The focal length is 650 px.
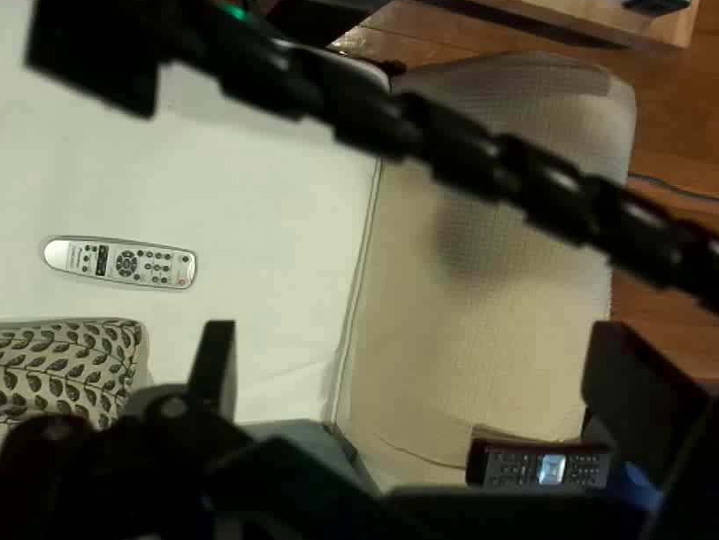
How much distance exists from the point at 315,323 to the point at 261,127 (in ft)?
0.845

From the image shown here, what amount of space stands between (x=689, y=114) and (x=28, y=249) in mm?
1572

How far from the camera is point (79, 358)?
0.658 metres

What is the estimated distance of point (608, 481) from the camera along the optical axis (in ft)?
2.488

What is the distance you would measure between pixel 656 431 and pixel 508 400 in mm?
603

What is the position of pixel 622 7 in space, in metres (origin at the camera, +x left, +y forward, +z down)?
(-0.282, 0.748, -0.285)

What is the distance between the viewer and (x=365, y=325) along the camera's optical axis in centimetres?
85.2

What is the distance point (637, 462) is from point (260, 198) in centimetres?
67.3

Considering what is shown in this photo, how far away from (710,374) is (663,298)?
25.8cm

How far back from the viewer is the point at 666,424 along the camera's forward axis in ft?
0.440

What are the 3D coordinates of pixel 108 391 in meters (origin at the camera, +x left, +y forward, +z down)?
(0.268, 0.666, 0.130)

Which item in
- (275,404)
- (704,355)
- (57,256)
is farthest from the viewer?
(704,355)

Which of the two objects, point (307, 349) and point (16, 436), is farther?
point (307, 349)

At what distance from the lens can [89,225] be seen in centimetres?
71.0

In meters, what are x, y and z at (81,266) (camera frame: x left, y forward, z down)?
(0.315, 0.706, -0.005)

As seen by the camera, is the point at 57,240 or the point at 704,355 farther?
the point at 704,355

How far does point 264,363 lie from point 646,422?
71.1 centimetres

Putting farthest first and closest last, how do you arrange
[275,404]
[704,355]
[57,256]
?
[704,355] > [275,404] > [57,256]

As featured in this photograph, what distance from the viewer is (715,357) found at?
5.642ft

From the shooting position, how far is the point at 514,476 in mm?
702

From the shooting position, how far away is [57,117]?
68.3 centimetres

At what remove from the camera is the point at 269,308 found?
811 millimetres
